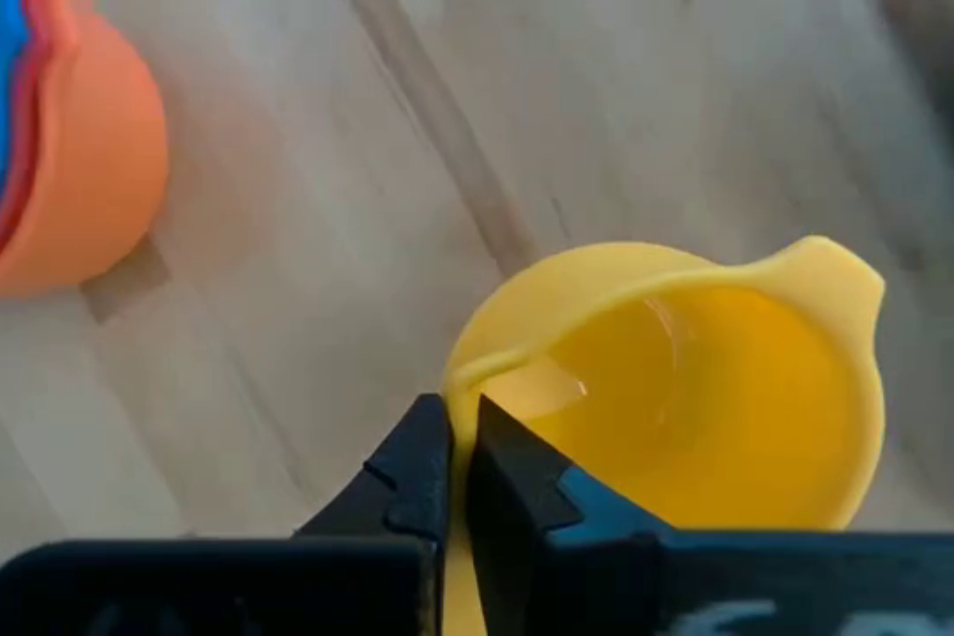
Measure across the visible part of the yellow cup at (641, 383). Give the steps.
Physical size ≈ 7.4 cm
Opposite edges: (444, 383), (878, 383)
Size in the image = 878 − 444 = 434 px
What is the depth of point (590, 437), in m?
0.135
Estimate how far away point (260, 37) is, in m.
0.154
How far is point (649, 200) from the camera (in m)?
0.140
